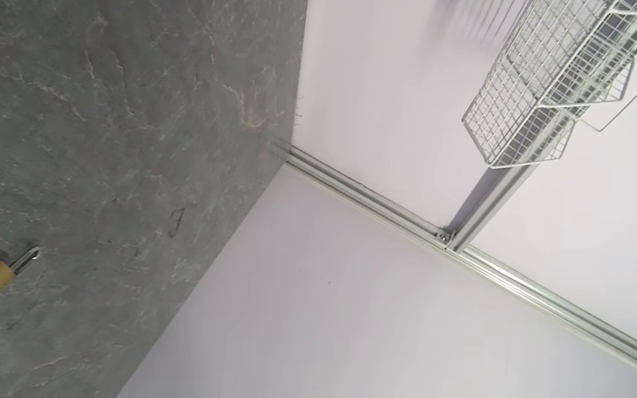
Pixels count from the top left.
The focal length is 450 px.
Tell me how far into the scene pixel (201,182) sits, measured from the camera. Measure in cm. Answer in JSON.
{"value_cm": 60.7}
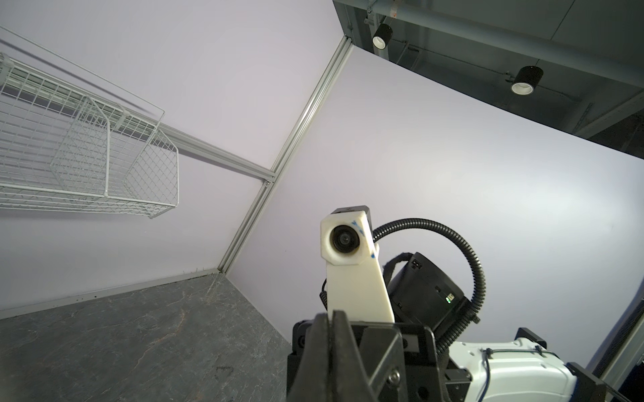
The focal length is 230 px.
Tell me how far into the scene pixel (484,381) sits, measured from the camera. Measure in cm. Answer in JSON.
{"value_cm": 24.8}
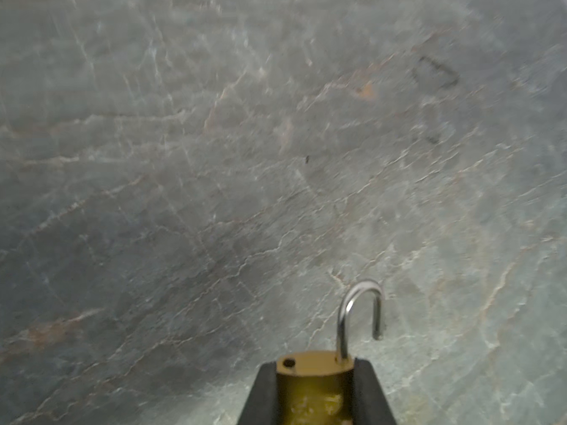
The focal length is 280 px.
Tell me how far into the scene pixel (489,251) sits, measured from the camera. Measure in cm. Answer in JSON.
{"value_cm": 20.6}
